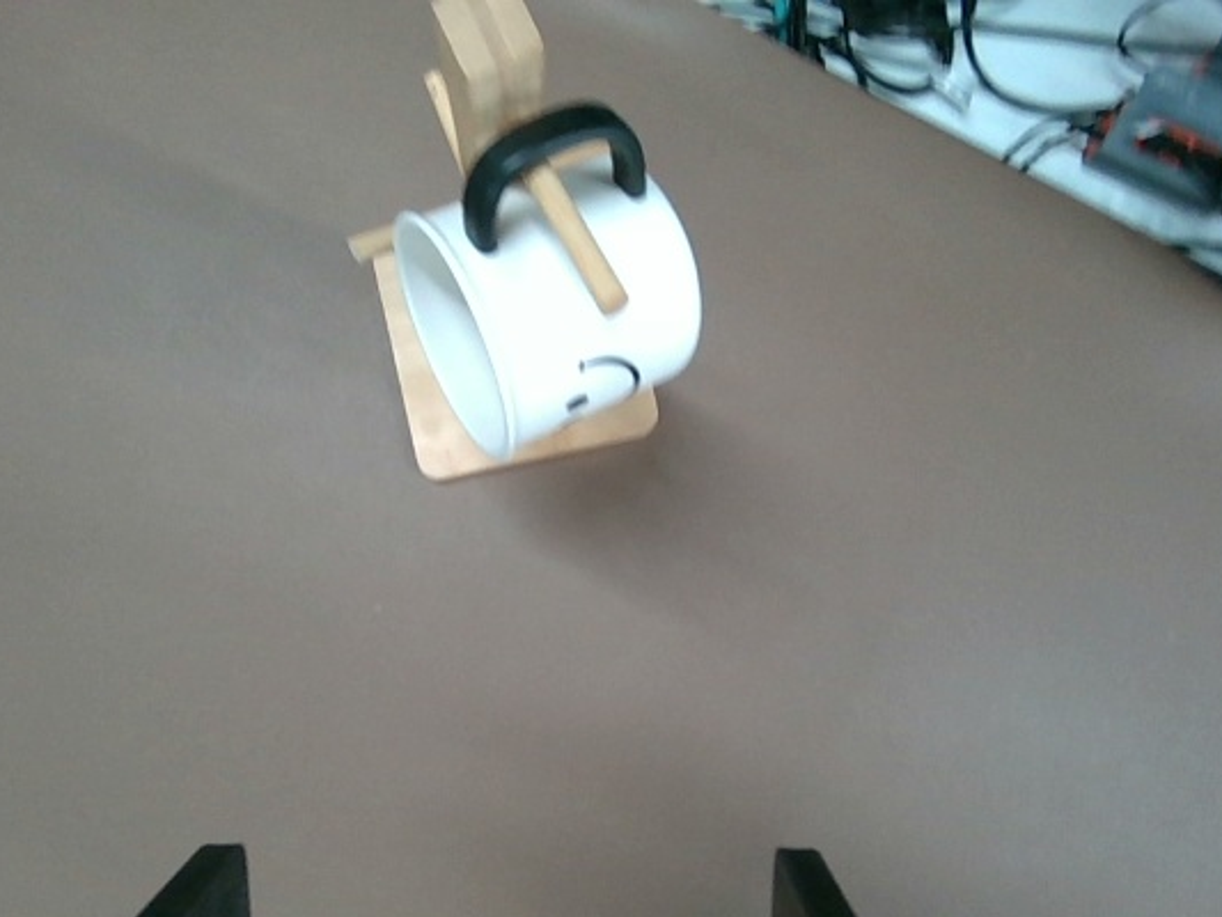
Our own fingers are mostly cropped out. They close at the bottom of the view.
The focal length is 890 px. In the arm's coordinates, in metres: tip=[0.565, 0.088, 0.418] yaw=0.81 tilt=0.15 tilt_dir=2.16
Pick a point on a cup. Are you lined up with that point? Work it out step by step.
Cup: pixel (526, 356)
Where the gripper would land: (532, 693)
Offset right in the image ~ 0.003 m
Offset up in the image ~ 0.138 m
Image right, in the arm's axes = (cos(yaw), sin(yaw)) = (cos(0.81), sin(0.81)) = (0.689, 0.724)
Image up, in the arm's axes = (-sin(yaw), cos(yaw)) = (-0.724, 0.689)
Move = offset right * image right + offset up * image up = 0.003 * (0.689, 0.724) + 0.138 * (-0.724, 0.689) = (-0.098, 0.097) m
New position = tip + move = (0.565, 0.088) + (-0.098, 0.097) = (0.467, 0.185) m
Length of the move = sqrt((-0.098)**2 + 0.097**2) = 0.138 m
Lined up (within 0.02 m)? 0.138 >= 0.02, so no
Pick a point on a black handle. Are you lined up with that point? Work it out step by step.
Black handle: pixel (576, 124)
Where the gripper would land: (532, 693)
Offset right in the image ~ 0.020 m
Offset up in the image ~ 0.201 m
Image right, in the arm's axes = (cos(yaw), sin(yaw)) = (cos(0.81), sin(0.81)) = (0.689, 0.724)
Image up, in the arm's axes = (-sin(yaw), cos(yaw)) = (-0.724, 0.689)
Move = offset right * image right + offset up * image up = 0.020 * (0.689, 0.724) + 0.201 * (-0.724, 0.689) = (-0.132, 0.153) m
New position = tip + move = (0.565, 0.088) + (-0.132, 0.153) = (0.433, 0.241) m
Length of the move = sqrt((-0.132)**2 + 0.153**2) = 0.202 m
Lined up (within 0.02 m)? 0.202 >= 0.02, so no
